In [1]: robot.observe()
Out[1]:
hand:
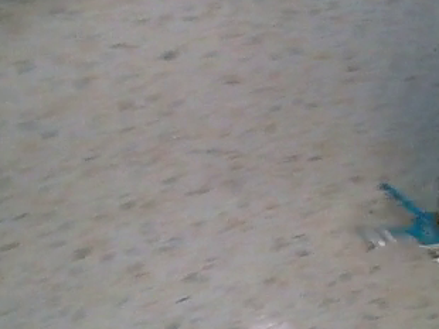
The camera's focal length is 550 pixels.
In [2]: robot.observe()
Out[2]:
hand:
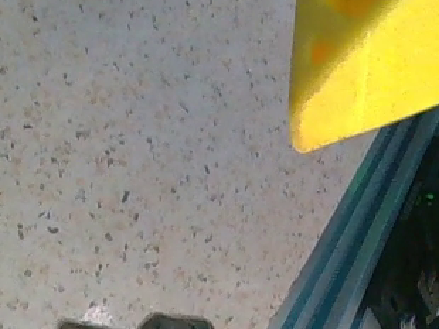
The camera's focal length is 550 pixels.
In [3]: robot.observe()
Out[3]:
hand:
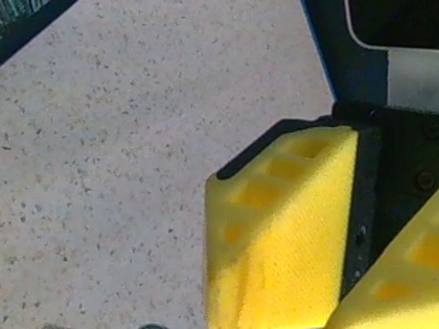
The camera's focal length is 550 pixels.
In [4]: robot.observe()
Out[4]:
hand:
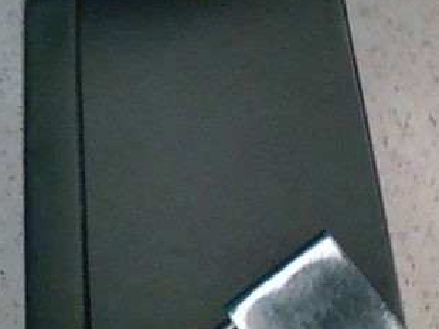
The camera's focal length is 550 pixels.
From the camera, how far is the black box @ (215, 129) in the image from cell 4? around 5.3 inches
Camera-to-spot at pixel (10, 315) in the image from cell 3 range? around 8.5 inches
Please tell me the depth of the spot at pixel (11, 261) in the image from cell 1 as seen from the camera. around 6.4 inches
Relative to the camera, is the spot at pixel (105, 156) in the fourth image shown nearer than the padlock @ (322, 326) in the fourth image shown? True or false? false
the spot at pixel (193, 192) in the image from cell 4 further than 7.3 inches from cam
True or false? false
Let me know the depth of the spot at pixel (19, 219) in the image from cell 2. around 7.1 inches
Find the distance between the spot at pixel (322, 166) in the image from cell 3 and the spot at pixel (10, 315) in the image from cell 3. around 5.8 inches
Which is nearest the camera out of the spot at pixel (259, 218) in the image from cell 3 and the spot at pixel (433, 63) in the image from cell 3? the spot at pixel (259, 218) in the image from cell 3
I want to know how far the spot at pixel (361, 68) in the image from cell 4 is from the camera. around 12.6 inches
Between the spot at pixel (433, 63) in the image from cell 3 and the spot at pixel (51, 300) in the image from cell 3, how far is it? around 7.0 inches
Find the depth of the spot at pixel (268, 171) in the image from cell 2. around 11.2 inches
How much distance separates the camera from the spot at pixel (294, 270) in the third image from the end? around 11.2 inches
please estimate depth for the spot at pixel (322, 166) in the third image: around 5.3 inches
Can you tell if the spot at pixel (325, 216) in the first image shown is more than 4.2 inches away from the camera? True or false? true
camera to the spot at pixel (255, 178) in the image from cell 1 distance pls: around 7.8 inches
